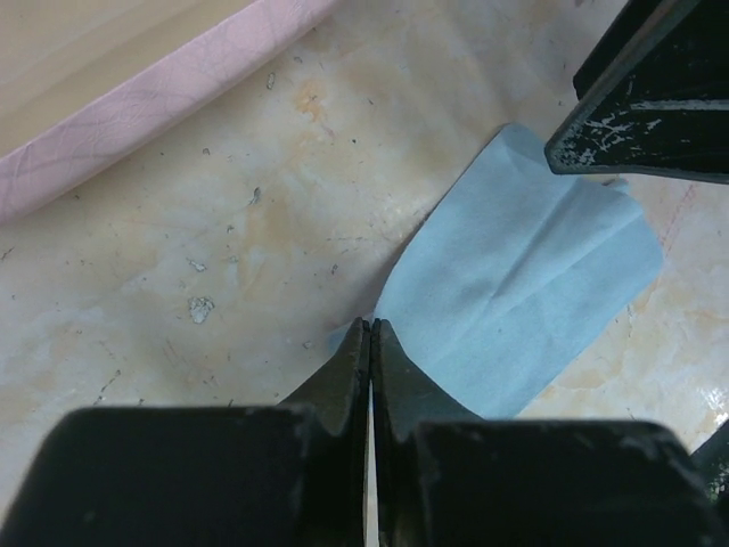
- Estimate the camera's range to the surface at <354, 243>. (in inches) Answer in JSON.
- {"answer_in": 6.4}
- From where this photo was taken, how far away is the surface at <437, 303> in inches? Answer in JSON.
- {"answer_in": 6.5}
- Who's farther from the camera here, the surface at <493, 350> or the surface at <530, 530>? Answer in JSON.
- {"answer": "surface at <493, 350>"}
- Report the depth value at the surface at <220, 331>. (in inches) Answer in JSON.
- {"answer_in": 6.0}
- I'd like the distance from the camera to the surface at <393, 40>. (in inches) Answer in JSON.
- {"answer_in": 6.7}
